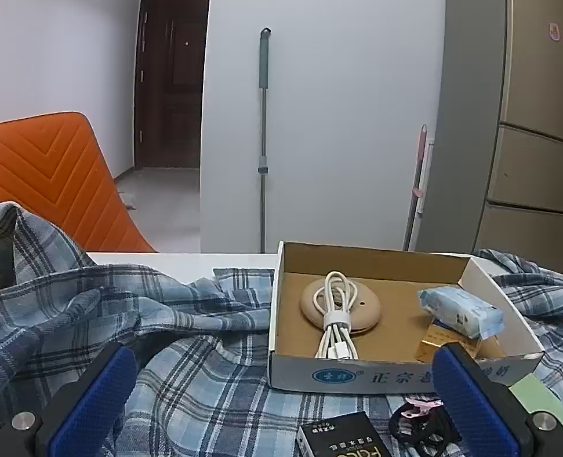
A straight line from the surface at x=436, y=272 to the surface at x=254, y=383 would be 0.27 metres long.
The surface at x=72, y=317 lies at a distance from the surface at x=233, y=105 of about 1.23 metres.
The actual distance between the surface at x=149, y=102 and the surface at x=117, y=185 is close to 1.04 metres.
The z-distance from the camera to the surface at x=117, y=185 is 3.37 metres.
